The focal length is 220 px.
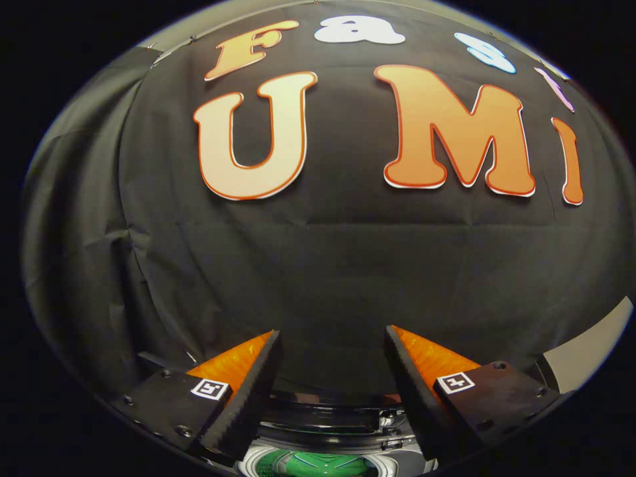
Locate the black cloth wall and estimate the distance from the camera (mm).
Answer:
(325, 265), 442 mm

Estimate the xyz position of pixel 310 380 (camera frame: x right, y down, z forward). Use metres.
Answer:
(-0.037, 0.578, 0.616)

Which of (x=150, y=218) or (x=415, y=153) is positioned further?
(x=150, y=218)

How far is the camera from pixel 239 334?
2.034ft

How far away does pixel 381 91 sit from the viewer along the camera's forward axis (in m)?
0.307

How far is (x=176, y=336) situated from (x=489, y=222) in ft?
3.099

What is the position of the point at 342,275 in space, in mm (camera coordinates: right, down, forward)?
(50, 87, 442)

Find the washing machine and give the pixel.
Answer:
(325, 424)

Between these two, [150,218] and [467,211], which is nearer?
[467,211]

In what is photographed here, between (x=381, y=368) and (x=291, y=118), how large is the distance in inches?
30.25

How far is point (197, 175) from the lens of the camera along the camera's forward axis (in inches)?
18.40

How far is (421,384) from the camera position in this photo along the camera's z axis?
0.218 feet

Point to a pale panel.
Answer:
(590, 344)

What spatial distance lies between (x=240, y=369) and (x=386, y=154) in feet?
1.286

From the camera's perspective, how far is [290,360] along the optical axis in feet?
1.946

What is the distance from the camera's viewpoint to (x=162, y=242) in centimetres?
51.1

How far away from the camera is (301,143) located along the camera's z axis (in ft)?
1.225

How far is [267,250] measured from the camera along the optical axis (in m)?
0.467

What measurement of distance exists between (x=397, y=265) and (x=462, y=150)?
292 mm
